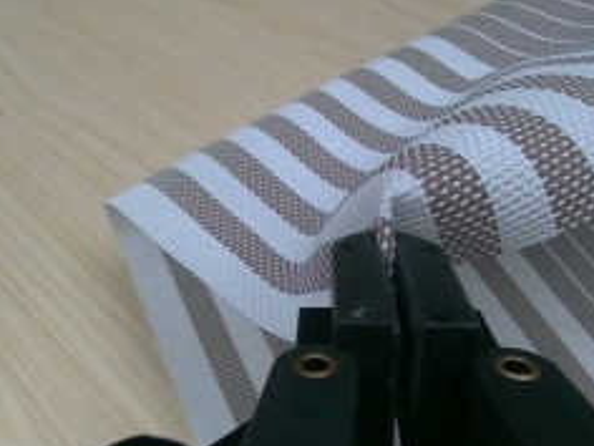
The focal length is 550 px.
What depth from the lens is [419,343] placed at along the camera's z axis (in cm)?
7.3

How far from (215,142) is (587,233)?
0.18m

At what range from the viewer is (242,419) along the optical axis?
197 mm

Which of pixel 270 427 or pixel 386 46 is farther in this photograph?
pixel 386 46

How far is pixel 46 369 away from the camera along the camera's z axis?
0.21 meters

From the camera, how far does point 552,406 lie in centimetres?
6.0

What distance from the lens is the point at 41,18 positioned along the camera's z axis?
0.34 meters

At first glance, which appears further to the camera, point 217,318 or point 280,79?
point 280,79

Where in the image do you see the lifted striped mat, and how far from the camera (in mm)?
(502, 149), 128 mm

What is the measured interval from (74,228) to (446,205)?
18.0 centimetres

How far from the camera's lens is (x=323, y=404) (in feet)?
0.21

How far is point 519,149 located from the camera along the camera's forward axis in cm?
12.7

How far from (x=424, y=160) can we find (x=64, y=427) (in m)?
0.16

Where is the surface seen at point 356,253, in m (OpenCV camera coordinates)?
(0.011, 0.006, 0.100)

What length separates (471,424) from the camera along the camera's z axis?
0.07 m

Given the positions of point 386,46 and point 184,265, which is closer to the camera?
point 184,265

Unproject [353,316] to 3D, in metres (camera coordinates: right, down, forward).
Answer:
(0.008, 0.013, 0.077)
